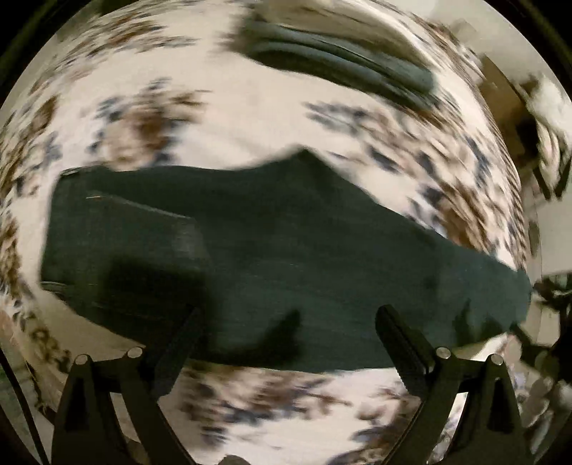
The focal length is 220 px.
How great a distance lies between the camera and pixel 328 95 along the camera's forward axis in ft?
0.90

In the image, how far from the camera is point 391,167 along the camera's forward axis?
270mm

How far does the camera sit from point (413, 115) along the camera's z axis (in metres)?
0.30

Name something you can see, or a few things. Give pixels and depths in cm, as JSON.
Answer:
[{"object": "floral sheet", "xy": [221, 118], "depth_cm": 23.1}]

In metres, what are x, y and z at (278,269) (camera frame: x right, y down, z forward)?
(-0.010, 0.026, 0.209)

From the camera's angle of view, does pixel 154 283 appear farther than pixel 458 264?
No

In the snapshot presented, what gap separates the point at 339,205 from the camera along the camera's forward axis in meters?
0.23

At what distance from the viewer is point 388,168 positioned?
268 millimetres

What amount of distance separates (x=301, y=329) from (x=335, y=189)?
153 mm

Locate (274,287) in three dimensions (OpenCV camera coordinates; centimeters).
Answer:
(-1.4, 4.2, 20.7)

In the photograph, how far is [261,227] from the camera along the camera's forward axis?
0.692 feet

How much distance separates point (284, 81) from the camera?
266 mm

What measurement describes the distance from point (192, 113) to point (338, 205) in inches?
8.42

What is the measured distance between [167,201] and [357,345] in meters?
0.25

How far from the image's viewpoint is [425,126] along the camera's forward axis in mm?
311

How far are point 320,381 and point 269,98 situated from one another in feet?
1.21

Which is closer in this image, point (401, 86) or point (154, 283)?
point (154, 283)
